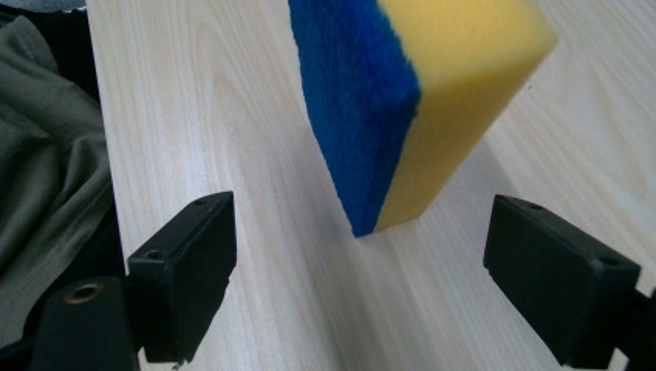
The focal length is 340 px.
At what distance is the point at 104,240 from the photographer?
25.9 cm

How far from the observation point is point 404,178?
0.10 metres

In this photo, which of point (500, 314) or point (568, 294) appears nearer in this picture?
point (568, 294)

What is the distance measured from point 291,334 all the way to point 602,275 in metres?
0.12

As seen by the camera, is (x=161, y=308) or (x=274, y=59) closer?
(x=161, y=308)

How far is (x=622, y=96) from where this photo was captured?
0.566 ft

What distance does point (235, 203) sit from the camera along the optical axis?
0.553 feet

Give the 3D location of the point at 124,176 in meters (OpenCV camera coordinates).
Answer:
(-0.107, -0.004, 0.177)

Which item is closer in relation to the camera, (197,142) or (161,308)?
(161,308)

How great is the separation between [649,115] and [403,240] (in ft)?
0.46

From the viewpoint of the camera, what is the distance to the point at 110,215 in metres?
0.28

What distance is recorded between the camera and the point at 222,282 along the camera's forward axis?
8.6 centimetres

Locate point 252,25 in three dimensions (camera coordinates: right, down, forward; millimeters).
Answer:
(-45, -98, 205)

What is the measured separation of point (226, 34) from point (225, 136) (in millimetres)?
70

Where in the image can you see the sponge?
(410, 99)

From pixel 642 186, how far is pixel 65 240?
36.9 centimetres

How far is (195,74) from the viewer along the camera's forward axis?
0.20m

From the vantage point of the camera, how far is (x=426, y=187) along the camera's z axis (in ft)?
0.40
